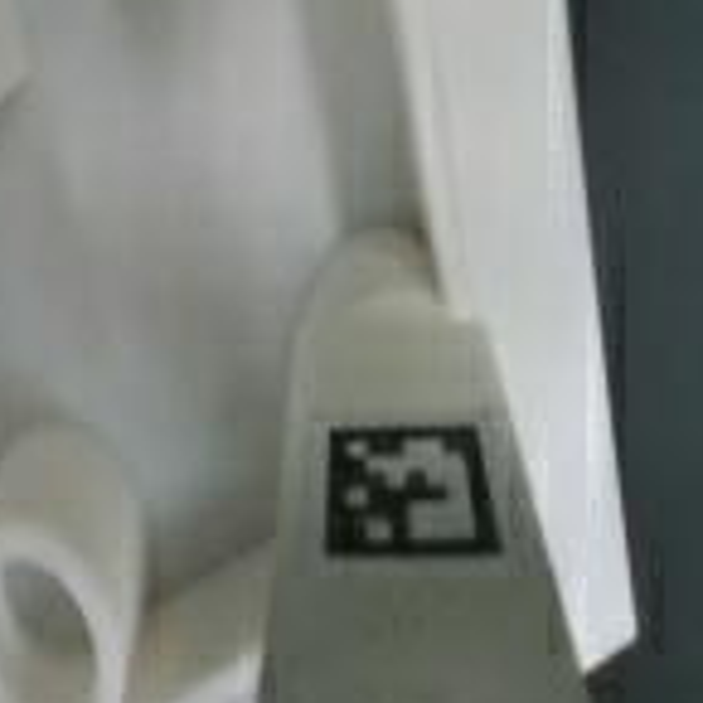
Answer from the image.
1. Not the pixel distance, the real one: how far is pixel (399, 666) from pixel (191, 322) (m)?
0.092 metres
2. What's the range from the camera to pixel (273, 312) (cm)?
15.5 centimetres
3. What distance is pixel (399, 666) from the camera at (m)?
0.072 metres
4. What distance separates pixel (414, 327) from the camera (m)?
0.128 metres
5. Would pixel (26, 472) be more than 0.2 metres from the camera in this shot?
no
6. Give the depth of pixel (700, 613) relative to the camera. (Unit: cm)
17.8 centimetres
